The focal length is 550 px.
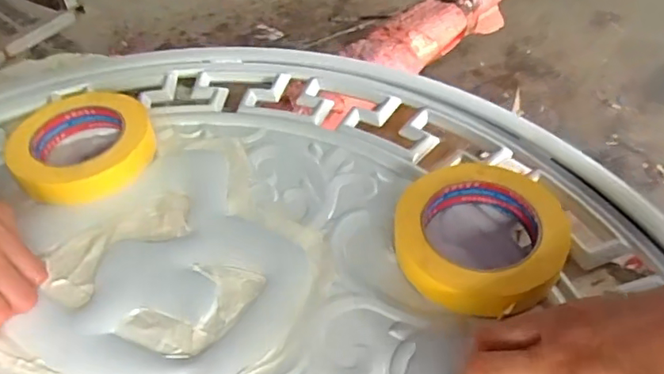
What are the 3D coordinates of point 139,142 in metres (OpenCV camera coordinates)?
(-0.165, -0.038, 0.474)

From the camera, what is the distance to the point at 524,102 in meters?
1.978

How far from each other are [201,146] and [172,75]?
0.114 m

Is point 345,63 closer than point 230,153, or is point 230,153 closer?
point 230,153

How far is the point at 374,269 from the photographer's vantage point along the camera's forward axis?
39.0 cm

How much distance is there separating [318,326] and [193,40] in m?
2.310

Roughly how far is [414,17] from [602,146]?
48.17 inches

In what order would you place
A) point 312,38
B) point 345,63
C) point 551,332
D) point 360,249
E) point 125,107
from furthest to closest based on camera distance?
point 312,38 > point 345,63 > point 125,107 > point 360,249 > point 551,332

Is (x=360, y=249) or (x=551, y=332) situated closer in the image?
(x=551, y=332)

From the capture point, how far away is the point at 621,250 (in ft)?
1.285

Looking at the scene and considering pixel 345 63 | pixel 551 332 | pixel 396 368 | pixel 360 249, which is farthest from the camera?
pixel 345 63

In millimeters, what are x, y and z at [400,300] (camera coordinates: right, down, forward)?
(46, 77, 372)

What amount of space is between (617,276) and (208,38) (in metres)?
2.291

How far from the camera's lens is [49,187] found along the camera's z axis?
16.98 inches

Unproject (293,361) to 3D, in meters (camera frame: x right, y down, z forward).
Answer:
(-0.024, 0.110, 0.346)

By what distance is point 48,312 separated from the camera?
38.3 centimetres

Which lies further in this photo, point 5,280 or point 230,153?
point 230,153

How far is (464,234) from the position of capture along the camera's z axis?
40.8 cm

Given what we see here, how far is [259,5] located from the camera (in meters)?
2.461

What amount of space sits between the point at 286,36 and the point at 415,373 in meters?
2.179

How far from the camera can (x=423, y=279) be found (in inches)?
14.03

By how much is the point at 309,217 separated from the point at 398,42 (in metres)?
0.445

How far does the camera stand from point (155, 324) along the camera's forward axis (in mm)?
371
